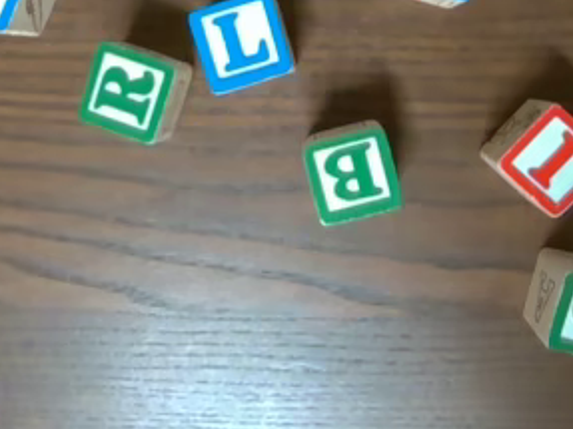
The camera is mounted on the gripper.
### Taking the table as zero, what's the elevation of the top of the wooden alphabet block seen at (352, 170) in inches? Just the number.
1.2

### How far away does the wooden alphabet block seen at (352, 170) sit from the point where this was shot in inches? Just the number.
9.0

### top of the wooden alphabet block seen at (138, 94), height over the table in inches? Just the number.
1.2

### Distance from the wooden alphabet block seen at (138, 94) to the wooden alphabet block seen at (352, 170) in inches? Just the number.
3.2

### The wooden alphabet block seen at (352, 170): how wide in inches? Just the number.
1.2

